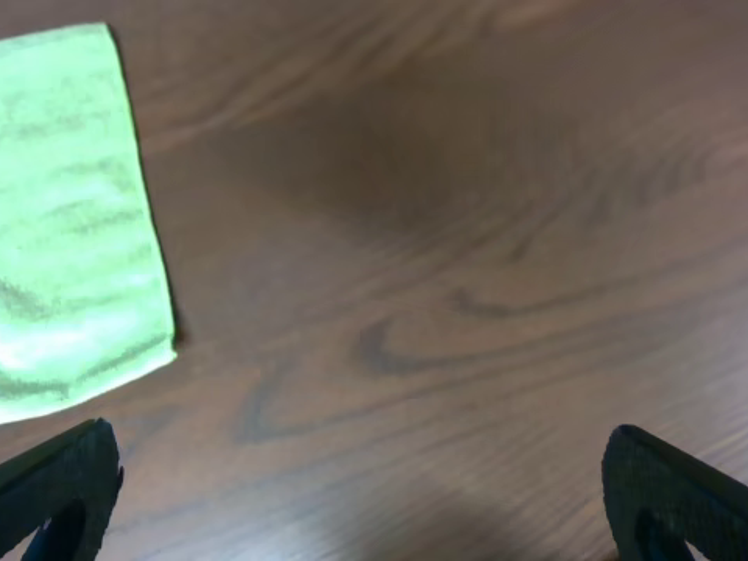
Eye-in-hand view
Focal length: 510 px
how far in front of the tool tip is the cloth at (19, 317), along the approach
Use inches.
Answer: It's 8.9in.
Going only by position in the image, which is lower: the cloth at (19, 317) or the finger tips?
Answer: The finger tips are lower in the image.
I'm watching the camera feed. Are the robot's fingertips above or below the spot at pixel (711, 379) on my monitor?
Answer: In the picture, the robot's fingertips are below the spot at pixel (711, 379).
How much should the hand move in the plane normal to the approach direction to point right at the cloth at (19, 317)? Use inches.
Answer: The gripper should go 9.1in to the left and 3.7in down.
